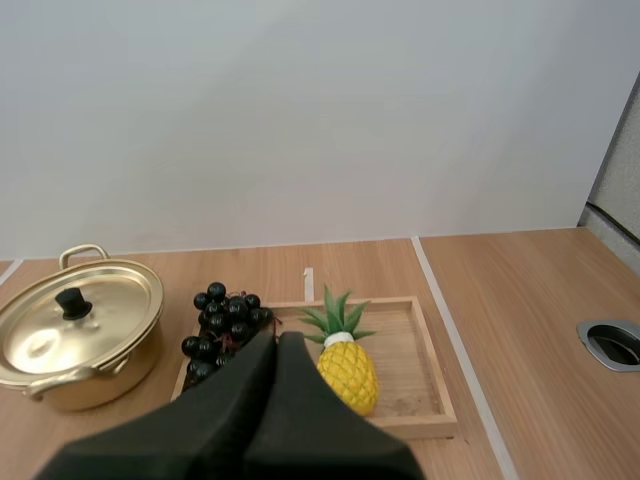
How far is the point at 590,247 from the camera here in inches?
22.16

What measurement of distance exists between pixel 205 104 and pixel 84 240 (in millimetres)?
299

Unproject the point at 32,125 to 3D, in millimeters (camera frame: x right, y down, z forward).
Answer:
(-361, -146, 479)

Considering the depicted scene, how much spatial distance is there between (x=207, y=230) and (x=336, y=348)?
0.31 metres

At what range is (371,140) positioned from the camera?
1.664 ft

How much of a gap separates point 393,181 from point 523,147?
0.18 m

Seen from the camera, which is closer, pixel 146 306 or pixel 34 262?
pixel 146 306

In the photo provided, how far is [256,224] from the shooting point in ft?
1.91

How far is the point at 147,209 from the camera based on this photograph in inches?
22.00

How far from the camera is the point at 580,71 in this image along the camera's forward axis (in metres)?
0.47

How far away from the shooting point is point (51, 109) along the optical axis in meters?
0.47

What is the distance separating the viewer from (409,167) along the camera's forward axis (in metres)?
0.53

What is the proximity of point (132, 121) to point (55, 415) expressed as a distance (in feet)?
1.11

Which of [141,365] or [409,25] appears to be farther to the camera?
[409,25]

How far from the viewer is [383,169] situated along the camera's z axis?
534 millimetres

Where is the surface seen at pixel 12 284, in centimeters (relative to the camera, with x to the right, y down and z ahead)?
(-45.0, 6.0, 55.8)

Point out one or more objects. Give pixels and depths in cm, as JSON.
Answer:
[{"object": "tray", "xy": [432, 374], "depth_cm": 38.2}, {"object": "pineapple", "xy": [344, 369], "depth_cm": 33.8}, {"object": "pot", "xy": [75, 334], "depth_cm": 37.2}, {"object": "grapes", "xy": [223, 325], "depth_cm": 40.6}]

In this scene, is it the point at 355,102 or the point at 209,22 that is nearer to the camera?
the point at 209,22
